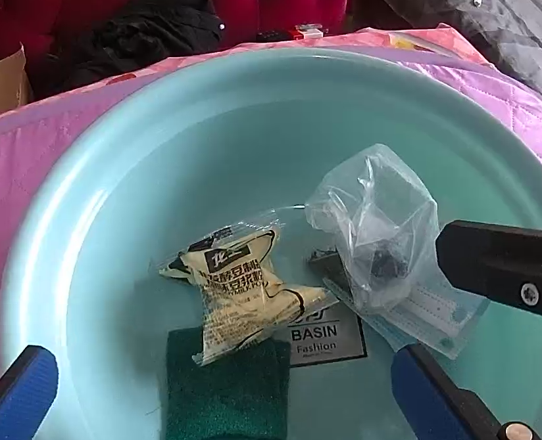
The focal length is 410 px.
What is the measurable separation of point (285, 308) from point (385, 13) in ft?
3.960

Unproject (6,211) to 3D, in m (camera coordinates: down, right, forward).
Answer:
(-0.008, -0.194, 0.253)

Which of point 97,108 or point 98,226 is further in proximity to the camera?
point 97,108

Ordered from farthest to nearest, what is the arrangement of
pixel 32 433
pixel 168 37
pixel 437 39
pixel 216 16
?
1. pixel 216 16
2. pixel 168 37
3. pixel 437 39
4. pixel 32 433

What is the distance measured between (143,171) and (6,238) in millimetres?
131

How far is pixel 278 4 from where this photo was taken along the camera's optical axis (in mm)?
970

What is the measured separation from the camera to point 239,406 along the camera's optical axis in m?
0.188

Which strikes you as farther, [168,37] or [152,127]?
[168,37]

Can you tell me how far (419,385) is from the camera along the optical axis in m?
0.094

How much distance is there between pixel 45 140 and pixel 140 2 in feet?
2.092

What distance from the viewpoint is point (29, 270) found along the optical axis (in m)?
0.139

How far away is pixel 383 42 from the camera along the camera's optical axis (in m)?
0.436

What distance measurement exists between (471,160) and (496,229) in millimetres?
138

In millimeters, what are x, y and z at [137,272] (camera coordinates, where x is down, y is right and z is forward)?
(28, -72, 209)

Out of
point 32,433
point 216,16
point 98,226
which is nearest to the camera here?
point 32,433

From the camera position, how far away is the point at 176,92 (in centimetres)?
20.1

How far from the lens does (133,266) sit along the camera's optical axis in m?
0.205

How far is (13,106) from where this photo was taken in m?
0.718

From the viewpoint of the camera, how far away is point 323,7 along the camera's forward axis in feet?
3.380

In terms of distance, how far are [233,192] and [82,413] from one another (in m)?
0.153

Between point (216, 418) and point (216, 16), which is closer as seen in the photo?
point (216, 418)

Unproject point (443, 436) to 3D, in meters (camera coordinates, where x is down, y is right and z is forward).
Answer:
(0.050, 0.042, 0.079)

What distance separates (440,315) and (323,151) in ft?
0.388
